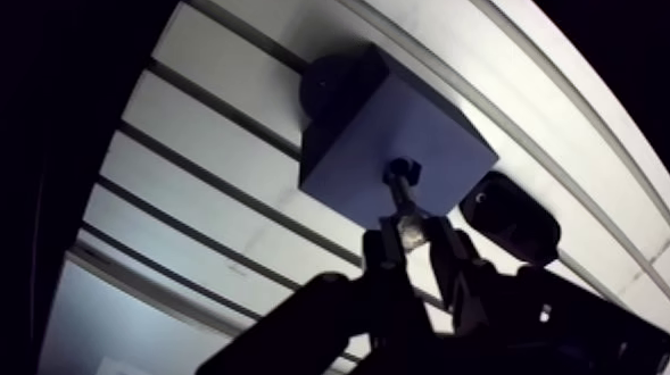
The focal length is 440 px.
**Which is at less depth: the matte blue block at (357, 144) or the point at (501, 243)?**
The matte blue block at (357, 144).

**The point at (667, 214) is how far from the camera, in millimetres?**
The camera is 337 millimetres from the point at (667, 214).

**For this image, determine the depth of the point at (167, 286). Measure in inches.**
Approximately 13.6 inches.

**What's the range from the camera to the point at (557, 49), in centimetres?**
The camera is 25.4 centimetres from the point at (557, 49).

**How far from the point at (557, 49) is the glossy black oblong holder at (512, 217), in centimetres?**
Somewhere around 12.0 centimetres.

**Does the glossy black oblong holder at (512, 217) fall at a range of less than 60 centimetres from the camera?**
Yes

